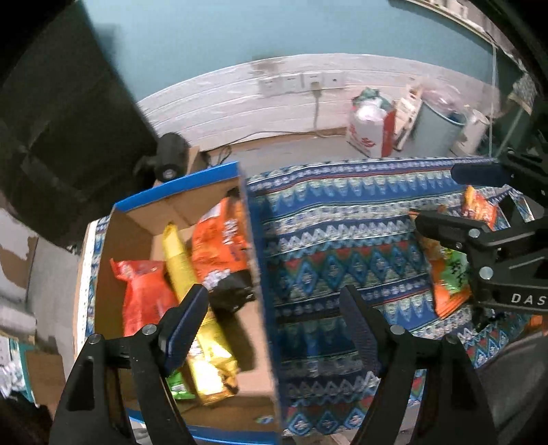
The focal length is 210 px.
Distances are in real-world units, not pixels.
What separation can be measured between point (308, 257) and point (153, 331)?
23.0 cm

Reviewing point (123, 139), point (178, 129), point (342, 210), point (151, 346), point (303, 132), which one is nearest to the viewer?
point (151, 346)

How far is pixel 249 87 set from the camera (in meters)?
0.665

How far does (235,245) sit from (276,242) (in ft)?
0.254

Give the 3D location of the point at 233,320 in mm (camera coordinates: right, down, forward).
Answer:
(-53, 122, 263)

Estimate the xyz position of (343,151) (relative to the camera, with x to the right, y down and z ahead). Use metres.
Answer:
(0.312, -0.350, 0.845)

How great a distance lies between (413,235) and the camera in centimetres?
28.1

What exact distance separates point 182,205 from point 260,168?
2.033 ft

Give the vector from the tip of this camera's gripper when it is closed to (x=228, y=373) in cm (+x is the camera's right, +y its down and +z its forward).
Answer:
(-4.9, 12.5, 6.1)

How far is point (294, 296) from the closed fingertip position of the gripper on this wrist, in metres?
0.147

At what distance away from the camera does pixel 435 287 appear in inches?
8.74

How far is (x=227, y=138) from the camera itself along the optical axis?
0.881 m

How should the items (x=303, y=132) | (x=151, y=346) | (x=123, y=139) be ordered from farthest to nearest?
1. (x=303, y=132)
2. (x=123, y=139)
3. (x=151, y=346)

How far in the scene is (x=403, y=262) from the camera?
26.4 centimetres

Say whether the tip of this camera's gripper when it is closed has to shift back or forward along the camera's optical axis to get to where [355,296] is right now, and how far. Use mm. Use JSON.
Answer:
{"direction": "back", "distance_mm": 37}

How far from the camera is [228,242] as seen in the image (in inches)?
9.82

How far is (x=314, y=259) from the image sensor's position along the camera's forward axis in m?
0.273

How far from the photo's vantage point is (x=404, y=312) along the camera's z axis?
23.1 centimetres

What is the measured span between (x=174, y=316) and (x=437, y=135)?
3.336 ft

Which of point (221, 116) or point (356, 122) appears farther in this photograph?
point (221, 116)

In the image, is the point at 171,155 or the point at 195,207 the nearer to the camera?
the point at 195,207

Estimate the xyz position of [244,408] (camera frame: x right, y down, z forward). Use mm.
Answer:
(-38, 235, 201)

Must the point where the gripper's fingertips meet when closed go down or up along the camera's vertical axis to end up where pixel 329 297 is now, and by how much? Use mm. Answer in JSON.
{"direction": "down", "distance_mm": 49}

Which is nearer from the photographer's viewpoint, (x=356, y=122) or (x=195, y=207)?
(x=195, y=207)

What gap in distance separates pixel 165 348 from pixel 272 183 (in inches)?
12.21

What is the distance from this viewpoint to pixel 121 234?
0.272 meters

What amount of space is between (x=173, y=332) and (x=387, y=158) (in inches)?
15.57
